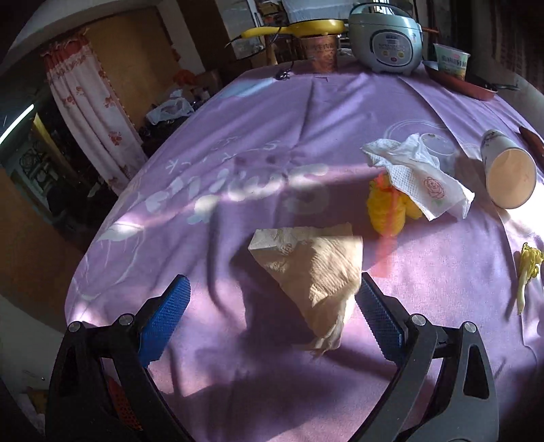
Operator: Which one is more in the foreground, the brown napkin located at column 314, row 271 or the purple counter located at column 272, row 142?
Robot: The brown napkin.
Operator: How much distance separates the camera from the white tissue located at column 421, row 177, in mm?
Robot: 109 mm.
Operator: Estimate the distance that separates the yellow wrapper located at column 385, row 211 and the brown napkin located at column 314, row 271. Report lengths in mm.
Robot: 67 mm.
